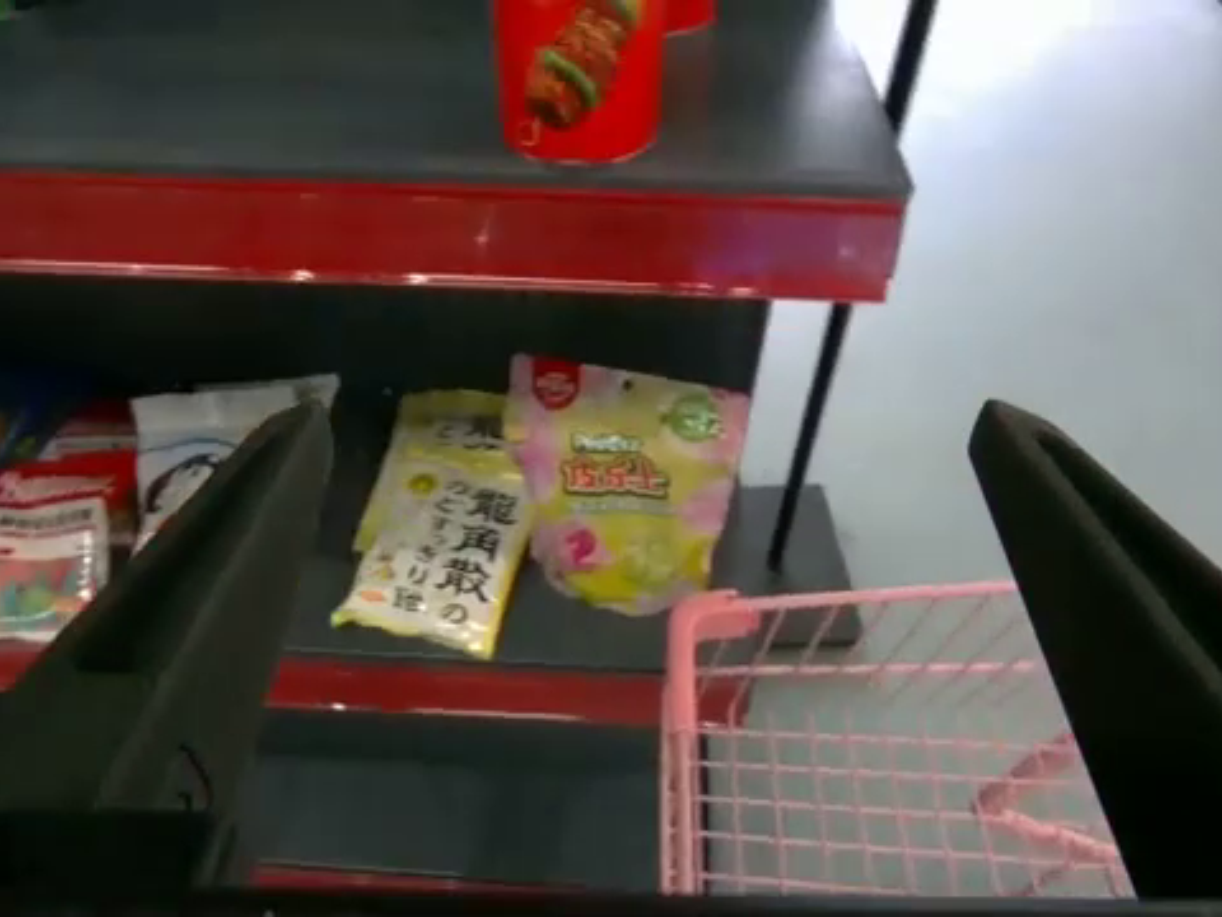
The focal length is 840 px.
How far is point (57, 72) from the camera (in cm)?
41.4
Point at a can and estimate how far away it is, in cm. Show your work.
Position in the image: (576, 47)
Edges: (500, 81), (660, 81)
Span in the image = 660 - 500 = 160 px
Actual span ≈ 6.3 cm
Depth = focal length * actual span / span in the image = 840 * 6.3 / 160 = 33.1 cm
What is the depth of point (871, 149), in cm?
34.9
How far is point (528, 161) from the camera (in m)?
0.344
